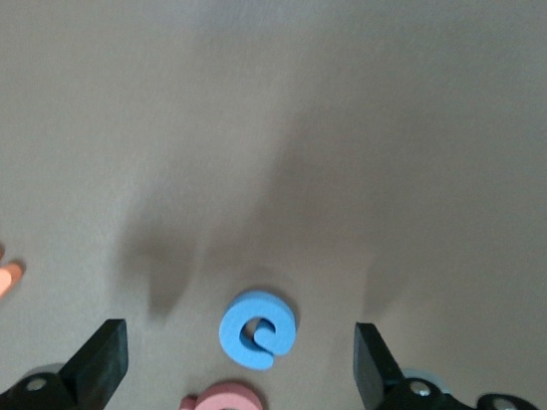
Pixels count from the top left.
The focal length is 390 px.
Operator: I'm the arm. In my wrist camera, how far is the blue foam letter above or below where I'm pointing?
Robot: up 0.6 centimeters
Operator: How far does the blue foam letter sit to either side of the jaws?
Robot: right 0.7 centimeters
